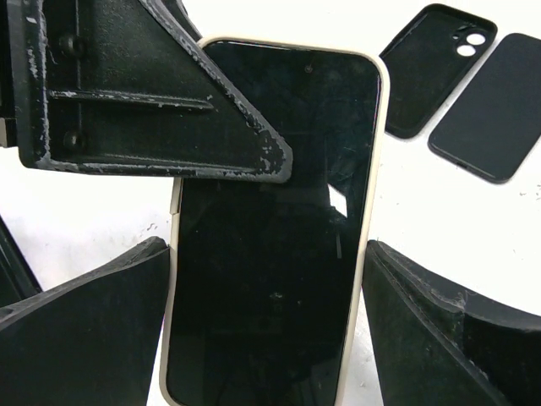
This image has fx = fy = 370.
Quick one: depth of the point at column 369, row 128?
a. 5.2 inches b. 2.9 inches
a
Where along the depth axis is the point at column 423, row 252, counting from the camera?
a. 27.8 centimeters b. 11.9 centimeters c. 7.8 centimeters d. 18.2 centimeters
a
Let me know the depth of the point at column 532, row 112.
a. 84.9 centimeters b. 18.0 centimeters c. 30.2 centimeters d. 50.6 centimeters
c
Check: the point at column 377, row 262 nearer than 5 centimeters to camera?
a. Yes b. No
b
